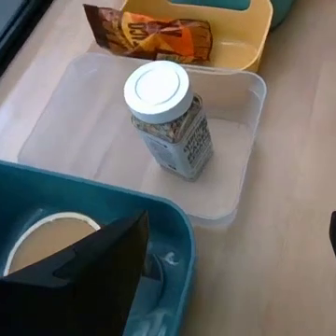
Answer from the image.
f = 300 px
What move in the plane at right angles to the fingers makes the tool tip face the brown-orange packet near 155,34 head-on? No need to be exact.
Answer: Left by 6 cm, then up by 8 cm.
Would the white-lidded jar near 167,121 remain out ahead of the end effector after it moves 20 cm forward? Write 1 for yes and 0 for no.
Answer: 0
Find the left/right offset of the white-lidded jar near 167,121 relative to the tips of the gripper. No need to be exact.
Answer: Left by 4 cm.
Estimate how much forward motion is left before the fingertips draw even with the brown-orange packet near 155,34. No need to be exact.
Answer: Approximately 23 cm.
